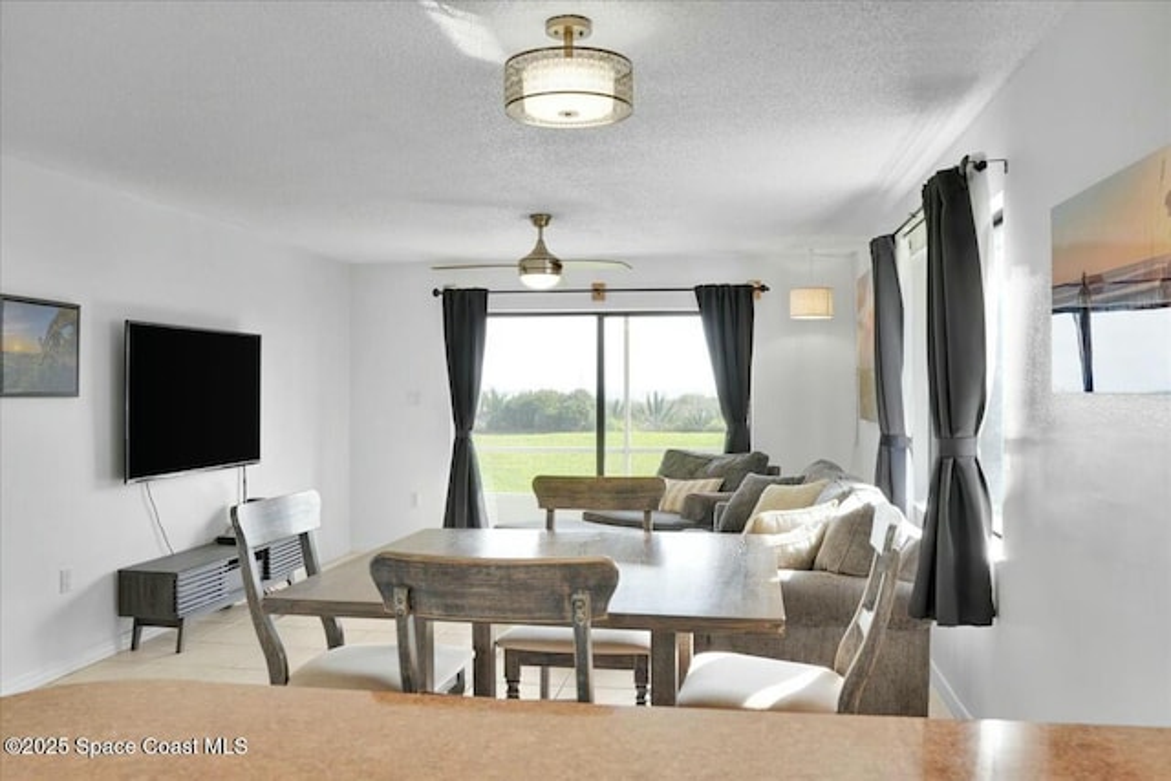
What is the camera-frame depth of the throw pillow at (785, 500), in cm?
499.6
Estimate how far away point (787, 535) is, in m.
4.197
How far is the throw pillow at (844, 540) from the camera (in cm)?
396.7
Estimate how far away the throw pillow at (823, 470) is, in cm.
577.3
